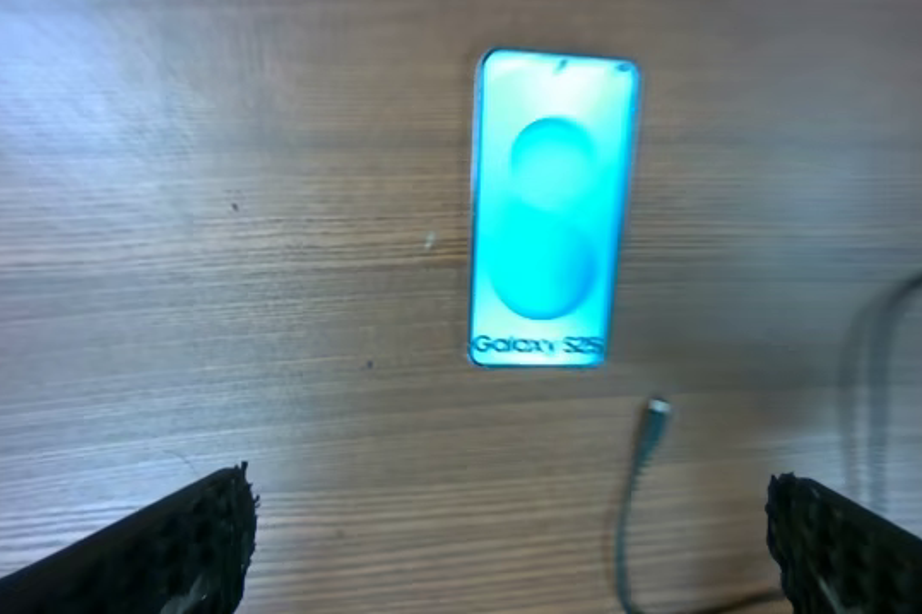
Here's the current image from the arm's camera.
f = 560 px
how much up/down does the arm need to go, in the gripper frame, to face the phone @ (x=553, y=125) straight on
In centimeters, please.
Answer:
3.7 centimetres up.
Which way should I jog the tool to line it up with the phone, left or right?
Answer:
Right.
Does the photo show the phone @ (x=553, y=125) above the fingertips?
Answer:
Yes.
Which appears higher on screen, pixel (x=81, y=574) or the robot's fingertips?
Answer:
The robot's fingertips.
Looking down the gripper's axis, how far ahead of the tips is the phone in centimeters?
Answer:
Roughly 18.4 centimetres.
